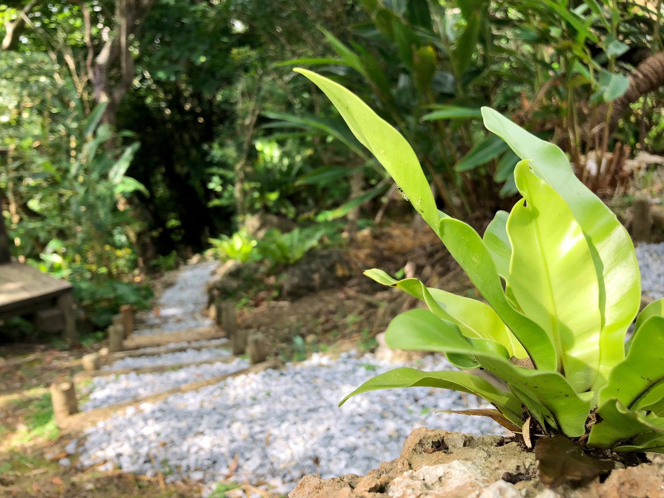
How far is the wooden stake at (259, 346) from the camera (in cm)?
237.5
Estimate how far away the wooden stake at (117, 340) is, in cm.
302.1
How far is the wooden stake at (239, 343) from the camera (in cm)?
273.2
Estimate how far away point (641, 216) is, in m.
2.160
